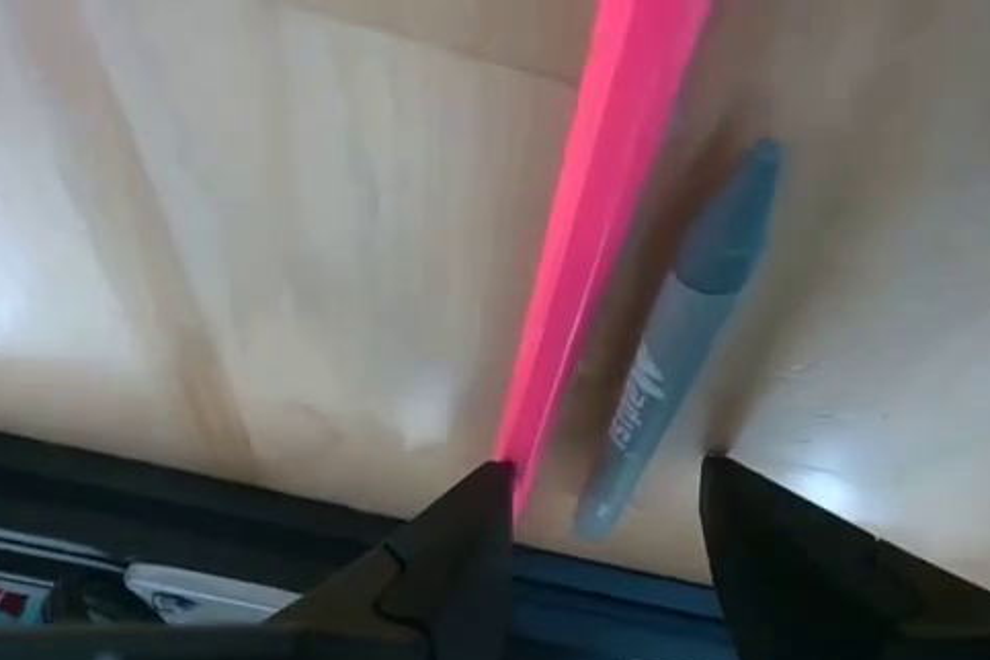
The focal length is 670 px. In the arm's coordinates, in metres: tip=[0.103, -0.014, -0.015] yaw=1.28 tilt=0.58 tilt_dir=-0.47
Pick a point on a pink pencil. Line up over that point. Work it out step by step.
Pink pencil: pixel (597, 228)
Where the gripper would land: (611, 489)
Gap right in the picture ≈ -0.004 m
Gap up in the picture ≈ 0.053 m
Picture right, in the arm's axes = (cos(yaw), sin(yaw)) = (cos(1.28), sin(1.28)) = (0.287, 0.958)
Picture up, in the arm's axes = (-sin(yaw), cos(yaw)) = (-0.958, 0.287)
Move = gap right · picture right + gap up · picture up = -0.004 · (0.287, 0.958) + 0.053 · (-0.958, 0.287) = (-0.052, 0.011) m
Target = tip + move = (0.103, -0.014) + (-0.052, 0.011) = (0.051, -0.003) m
Distance to move = √((-0.052)² + 0.011²) = 0.053 m
Lined up before the move (within 0.02 m)? 0.053 ≥ 0.02, so no
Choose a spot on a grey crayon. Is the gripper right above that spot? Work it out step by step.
Grey crayon: pixel (679, 339)
Where the gripper would land: (611, 489)
Gap right in the picture ≈ 0.006 m
Gap up in the picture ≈ 0.039 m
Picture right, in the arm's axes = (cos(yaw), sin(yaw)) = (cos(1.28), sin(1.28)) = (0.287, 0.958)
Picture up, in the arm's axes = (-sin(yaw), cos(yaw)) = (-0.958, 0.287)
Move = gap right · picture right + gap up · picture up = 0.006 · (0.287, 0.958) + 0.039 · (-0.958, 0.287) = (-0.036, 0.017) m
Target = tip + move = (0.103, -0.014) + (-0.036, 0.017) = (0.067, 0.003) m
Distance to move = √((-0.036)² + 0.017²) = 0.040 m
Lined up (within 0.02 m)? 0.040 ≥ 0.02, so no
